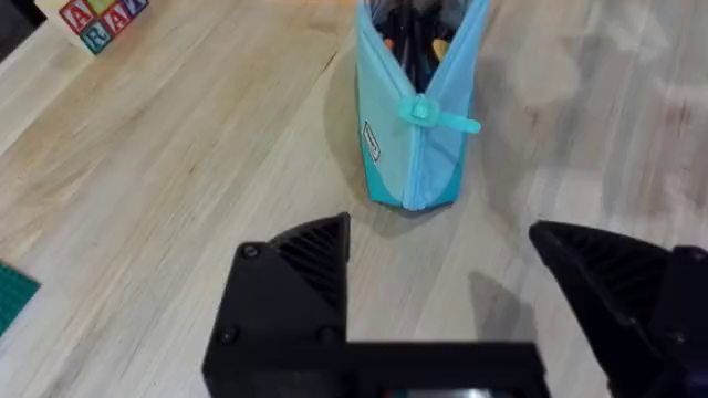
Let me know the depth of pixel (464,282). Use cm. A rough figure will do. 32
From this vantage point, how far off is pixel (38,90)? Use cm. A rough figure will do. 42
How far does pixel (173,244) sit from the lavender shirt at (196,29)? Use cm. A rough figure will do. can't see any lavender shirt
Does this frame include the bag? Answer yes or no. yes
